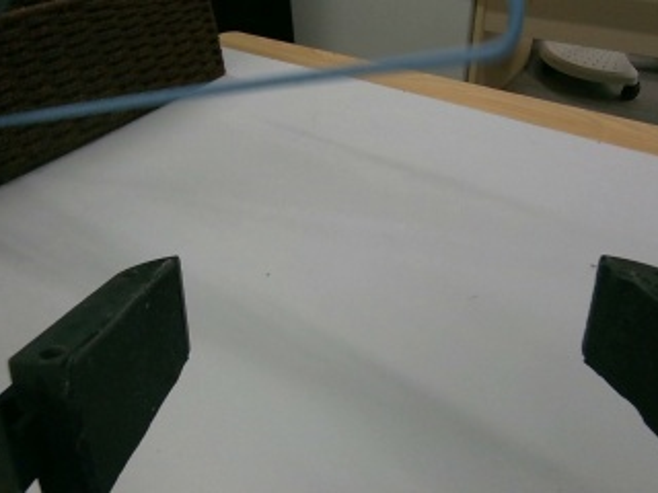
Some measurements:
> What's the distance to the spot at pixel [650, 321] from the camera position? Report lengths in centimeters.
7.6 cm
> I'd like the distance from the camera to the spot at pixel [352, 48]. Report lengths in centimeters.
165.8 cm
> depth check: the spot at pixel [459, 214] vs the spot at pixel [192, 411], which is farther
the spot at pixel [459, 214]
